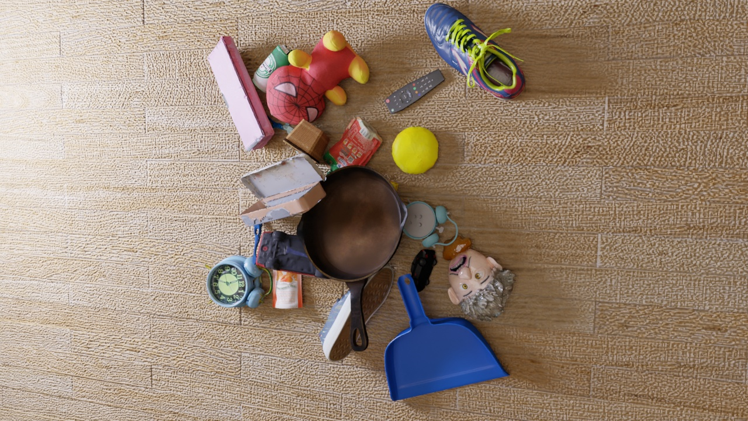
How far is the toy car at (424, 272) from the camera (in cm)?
107.4
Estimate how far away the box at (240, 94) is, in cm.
113.7
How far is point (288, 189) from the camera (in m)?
1.038
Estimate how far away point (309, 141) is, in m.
1.058
